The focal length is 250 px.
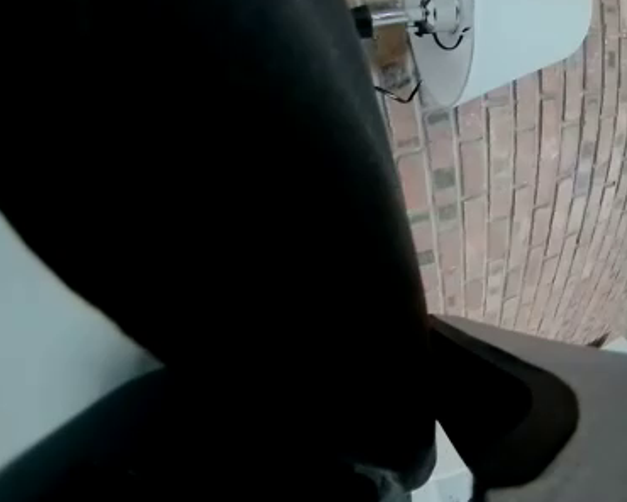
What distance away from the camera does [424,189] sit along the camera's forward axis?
424 mm

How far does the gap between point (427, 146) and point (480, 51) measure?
25.8 cm

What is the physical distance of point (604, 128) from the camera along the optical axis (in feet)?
0.896

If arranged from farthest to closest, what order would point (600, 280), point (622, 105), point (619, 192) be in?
point (600, 280)
point (619, 192)
point (622, 105)

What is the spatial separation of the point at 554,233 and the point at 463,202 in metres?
0.308

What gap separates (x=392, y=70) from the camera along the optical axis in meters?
0.307

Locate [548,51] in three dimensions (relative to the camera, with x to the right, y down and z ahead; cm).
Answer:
(22.2, -19.3, 13.1)

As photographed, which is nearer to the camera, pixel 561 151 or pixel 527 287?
pixel 561 151

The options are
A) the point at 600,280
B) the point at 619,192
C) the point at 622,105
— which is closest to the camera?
the point at 622,105

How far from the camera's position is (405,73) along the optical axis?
30.6 cm

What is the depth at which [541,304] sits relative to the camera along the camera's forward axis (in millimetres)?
624

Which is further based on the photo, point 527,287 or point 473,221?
point 527,287

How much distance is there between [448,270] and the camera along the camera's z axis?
1.784ft

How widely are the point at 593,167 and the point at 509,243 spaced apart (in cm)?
28.4

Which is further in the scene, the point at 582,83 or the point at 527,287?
the point at 527,287

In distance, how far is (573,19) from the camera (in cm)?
9.2

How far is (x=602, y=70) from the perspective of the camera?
20.4 cm

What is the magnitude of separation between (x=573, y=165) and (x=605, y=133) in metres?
0.118

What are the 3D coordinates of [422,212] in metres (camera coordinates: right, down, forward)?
(0.207, -0.069, 0.456)

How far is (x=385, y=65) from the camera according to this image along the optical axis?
0.996ft

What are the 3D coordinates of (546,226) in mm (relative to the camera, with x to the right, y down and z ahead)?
(543, -33, 445)

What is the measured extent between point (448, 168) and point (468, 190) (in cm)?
6.9

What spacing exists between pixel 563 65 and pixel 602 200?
0.404 m
